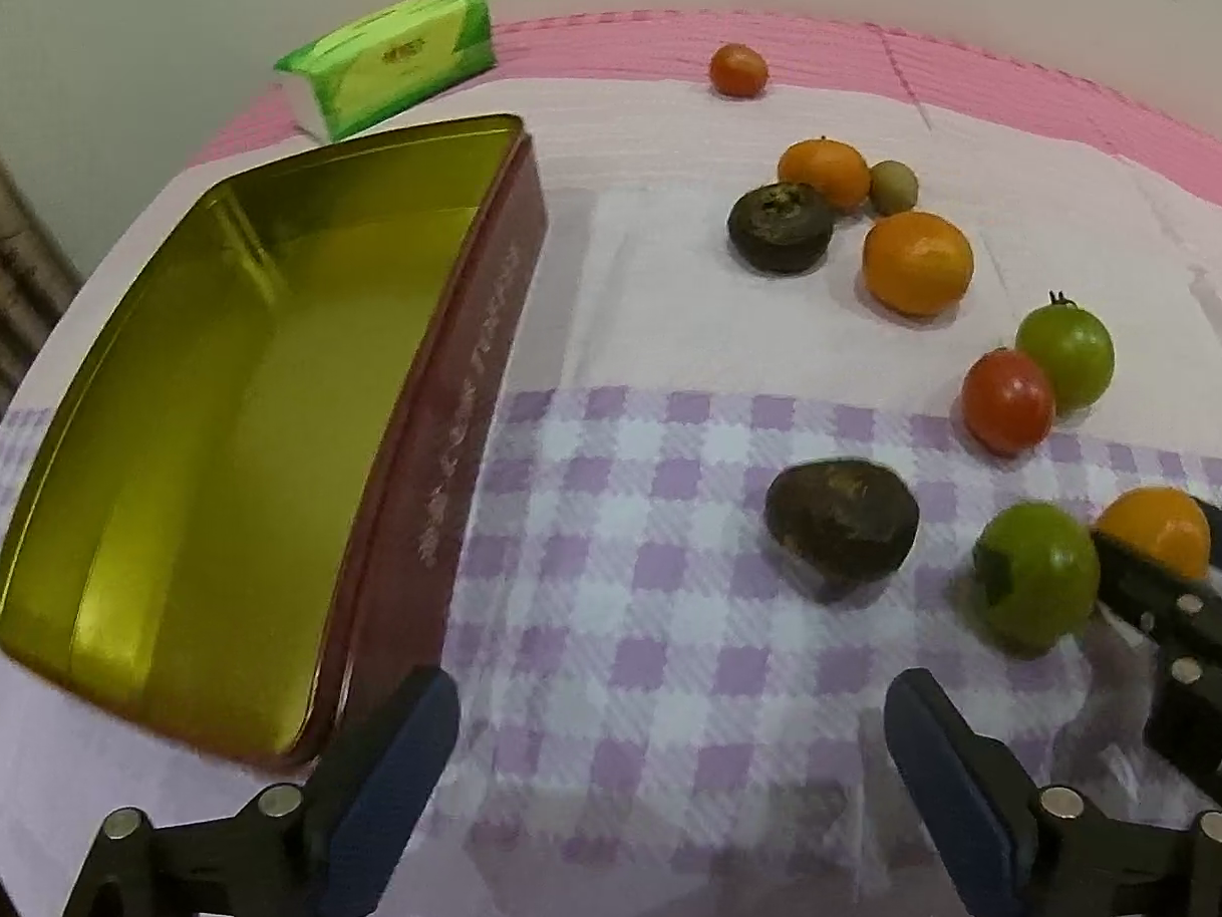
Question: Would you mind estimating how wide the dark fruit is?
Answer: 37 mm

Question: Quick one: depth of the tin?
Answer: 195 mm

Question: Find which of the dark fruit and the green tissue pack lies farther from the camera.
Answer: The green tissue pack

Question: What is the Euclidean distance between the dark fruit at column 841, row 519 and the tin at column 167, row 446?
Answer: 258 mm

